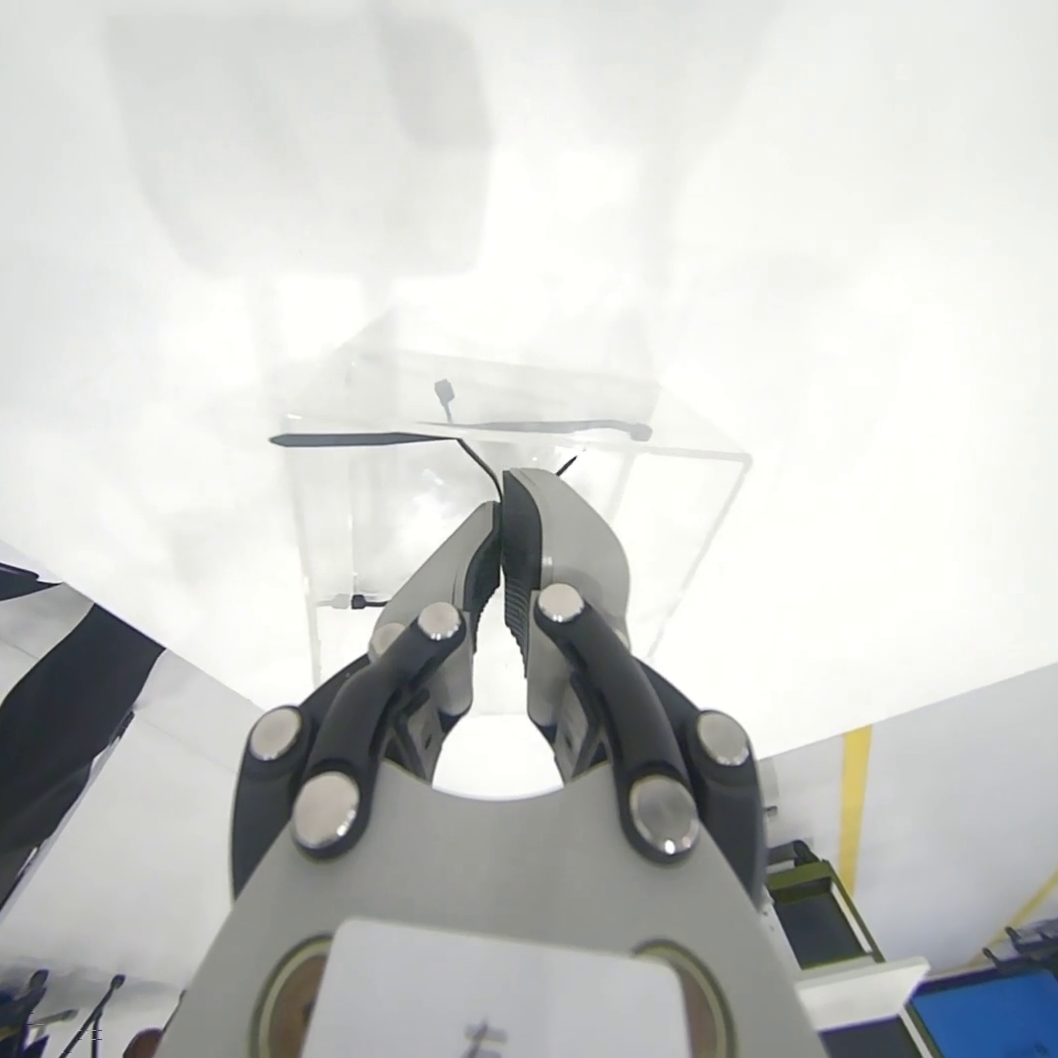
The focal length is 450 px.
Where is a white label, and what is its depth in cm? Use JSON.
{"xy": [398, 990], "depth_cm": 4.4}
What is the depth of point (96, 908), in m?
1.85
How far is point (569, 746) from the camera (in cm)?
8.4
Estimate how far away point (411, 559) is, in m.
0.15
